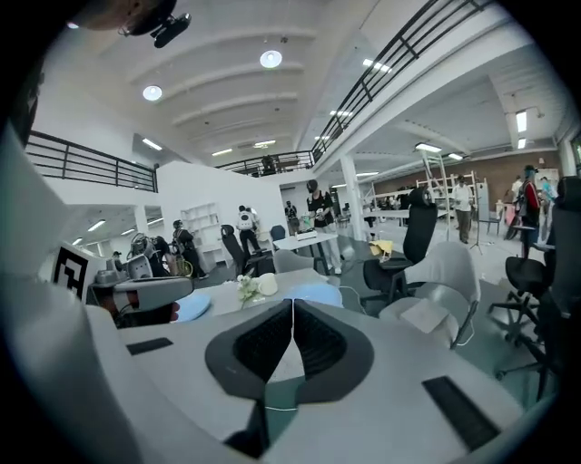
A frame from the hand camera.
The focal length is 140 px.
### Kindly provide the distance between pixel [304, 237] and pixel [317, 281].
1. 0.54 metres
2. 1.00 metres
2. 1.00 metres

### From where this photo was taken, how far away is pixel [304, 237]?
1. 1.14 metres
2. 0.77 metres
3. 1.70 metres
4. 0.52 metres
3. 1.70 metres

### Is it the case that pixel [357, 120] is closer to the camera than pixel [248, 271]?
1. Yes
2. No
2. No

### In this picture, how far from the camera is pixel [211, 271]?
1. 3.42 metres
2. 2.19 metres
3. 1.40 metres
1. 3.42 metres

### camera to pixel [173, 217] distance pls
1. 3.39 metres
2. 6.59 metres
1. 3.39 metres

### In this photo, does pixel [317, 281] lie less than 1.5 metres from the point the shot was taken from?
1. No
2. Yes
2. Yes

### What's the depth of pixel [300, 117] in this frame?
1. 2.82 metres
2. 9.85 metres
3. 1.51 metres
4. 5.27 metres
4. 5.27 metres

